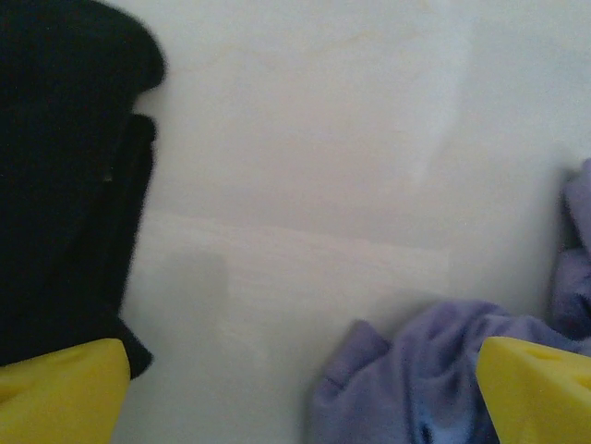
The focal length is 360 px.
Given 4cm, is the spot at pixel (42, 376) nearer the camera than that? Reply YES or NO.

NO

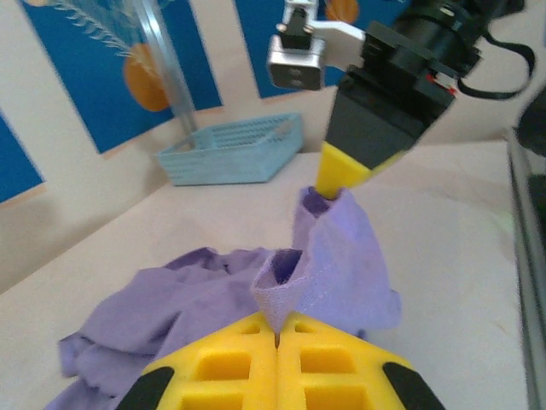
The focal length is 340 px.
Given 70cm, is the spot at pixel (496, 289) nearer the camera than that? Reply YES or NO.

YES

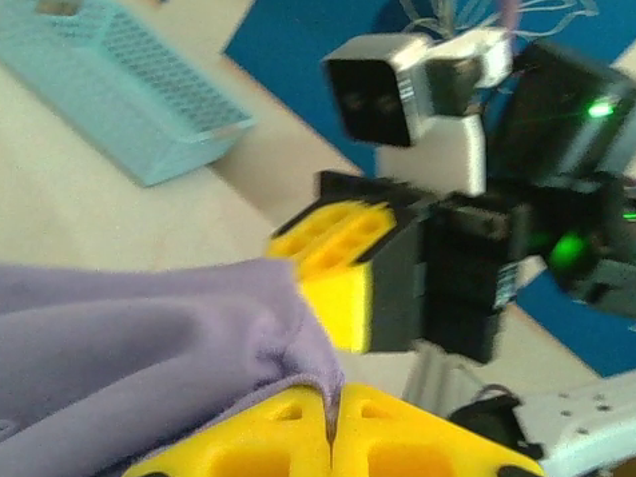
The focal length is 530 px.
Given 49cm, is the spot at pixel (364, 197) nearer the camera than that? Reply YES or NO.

YES

